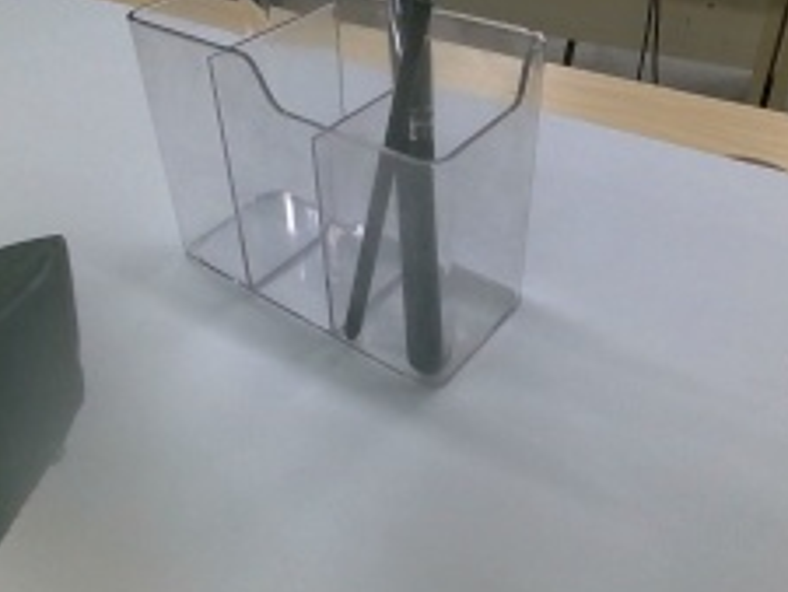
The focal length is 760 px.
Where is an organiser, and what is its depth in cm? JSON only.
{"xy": [257, 159], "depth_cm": 24.0}
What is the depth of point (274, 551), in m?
0.200
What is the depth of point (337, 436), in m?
0.230
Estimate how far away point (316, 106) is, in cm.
28.2
